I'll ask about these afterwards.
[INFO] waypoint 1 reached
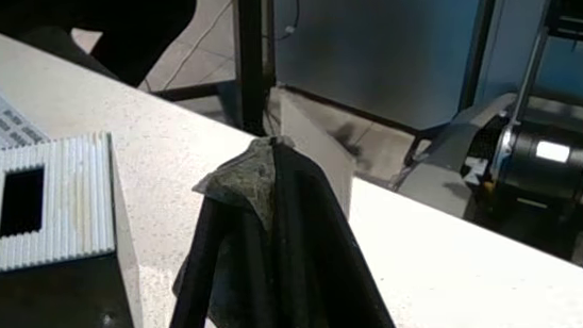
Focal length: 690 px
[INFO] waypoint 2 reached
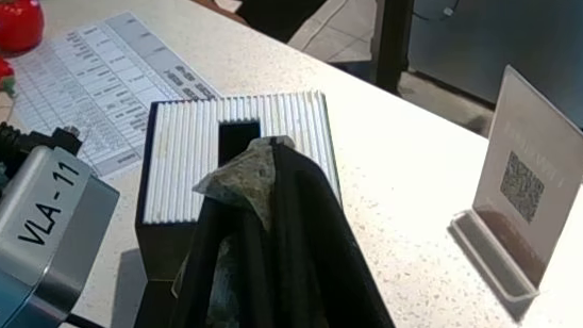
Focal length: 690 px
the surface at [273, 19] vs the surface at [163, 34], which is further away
The surface at [273, 19] is further.
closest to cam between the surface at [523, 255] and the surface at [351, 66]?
The surface at [523, 255] is closest.
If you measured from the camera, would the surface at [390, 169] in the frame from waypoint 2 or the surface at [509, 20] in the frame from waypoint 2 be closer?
Should be the surface at [390, 169] in the frame from waypoint 2.
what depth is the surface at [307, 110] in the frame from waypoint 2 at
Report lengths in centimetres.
Roughly 50.9 cm from the viewpoint.
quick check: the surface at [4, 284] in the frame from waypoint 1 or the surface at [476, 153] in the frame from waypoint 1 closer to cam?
The surface at [4, 284] in the frame from waypoint 1 is closer.
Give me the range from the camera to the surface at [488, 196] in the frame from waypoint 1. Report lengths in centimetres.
Maybe 155.6 cm.
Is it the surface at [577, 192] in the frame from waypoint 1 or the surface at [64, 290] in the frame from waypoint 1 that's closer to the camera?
That would be the surface at [64, 290] in the frame from waypoint 1.
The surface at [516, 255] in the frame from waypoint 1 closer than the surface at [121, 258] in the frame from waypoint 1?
No.
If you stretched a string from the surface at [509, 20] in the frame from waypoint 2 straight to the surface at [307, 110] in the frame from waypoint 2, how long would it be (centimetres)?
Estimated: 160.0 cm.
